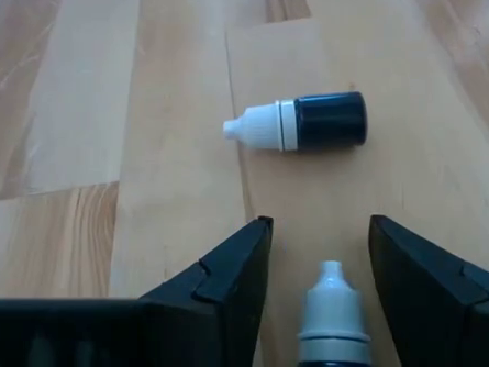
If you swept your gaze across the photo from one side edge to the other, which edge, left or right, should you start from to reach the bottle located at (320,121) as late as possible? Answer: left
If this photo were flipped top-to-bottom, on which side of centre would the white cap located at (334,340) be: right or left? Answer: right
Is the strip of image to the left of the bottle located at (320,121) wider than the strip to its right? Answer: yes
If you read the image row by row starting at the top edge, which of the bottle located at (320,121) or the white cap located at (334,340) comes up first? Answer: the bottle
